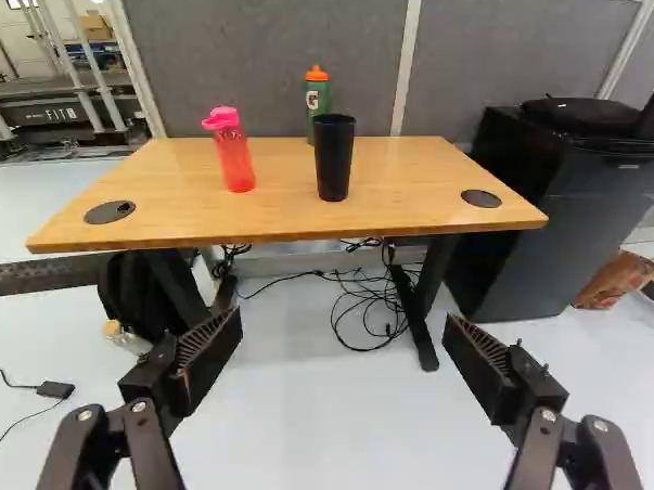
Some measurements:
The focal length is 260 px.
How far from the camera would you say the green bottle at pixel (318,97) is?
Approximately 81.0 centimeters.
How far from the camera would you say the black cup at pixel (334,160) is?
Approximately 54.2 centimeters.
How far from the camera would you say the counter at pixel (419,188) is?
Approximately 66.2 centimeters.
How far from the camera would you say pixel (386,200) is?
Approximately 61.4 centimeters.
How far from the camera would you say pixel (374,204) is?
Approximately 59.8 centimeters.
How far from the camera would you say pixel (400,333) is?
Approximately 107.2 centimeters.
